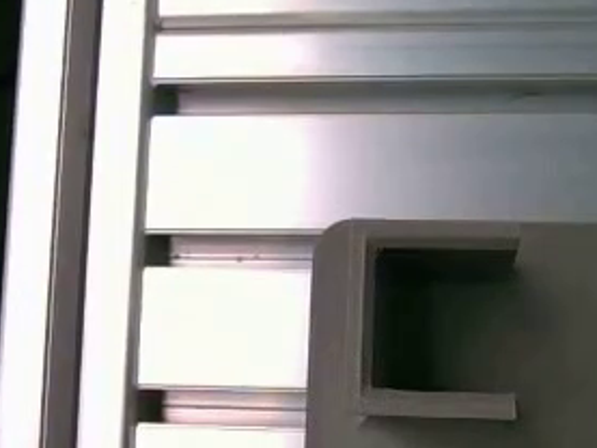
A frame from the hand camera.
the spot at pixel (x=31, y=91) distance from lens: 24 cm
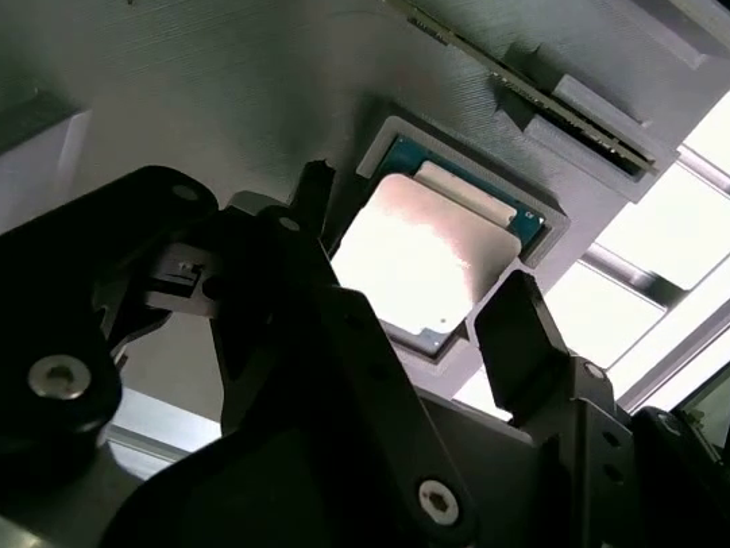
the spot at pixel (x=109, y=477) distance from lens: 6 cm
